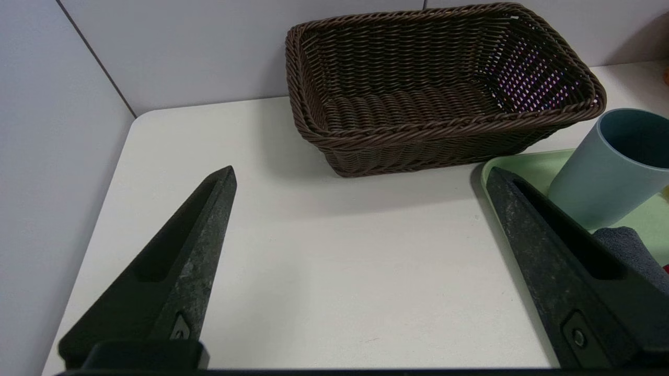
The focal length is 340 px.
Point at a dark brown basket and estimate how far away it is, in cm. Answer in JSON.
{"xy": [430, 87], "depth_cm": 46.3}
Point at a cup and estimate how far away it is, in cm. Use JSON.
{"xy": [614, 173], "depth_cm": 26.9}
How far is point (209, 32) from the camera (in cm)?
40.0
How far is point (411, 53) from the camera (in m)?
0.430
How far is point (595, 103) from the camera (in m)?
0.308
